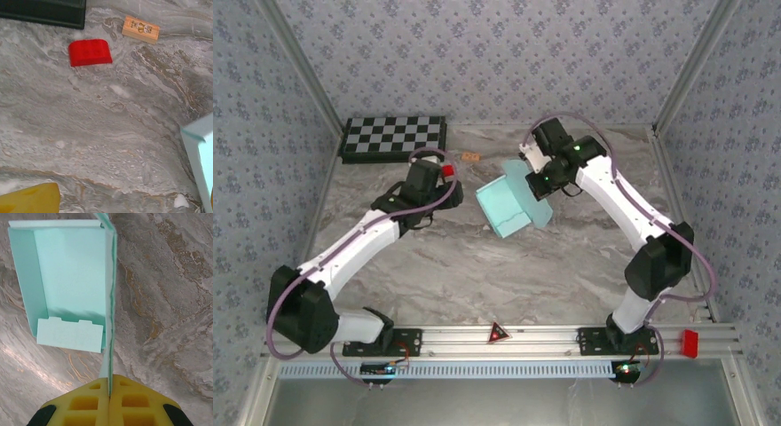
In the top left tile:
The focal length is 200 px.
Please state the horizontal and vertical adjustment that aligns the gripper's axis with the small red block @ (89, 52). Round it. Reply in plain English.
That's 7 cm to the left and 4 cm up.
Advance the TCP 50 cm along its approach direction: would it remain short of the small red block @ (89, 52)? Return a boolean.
False
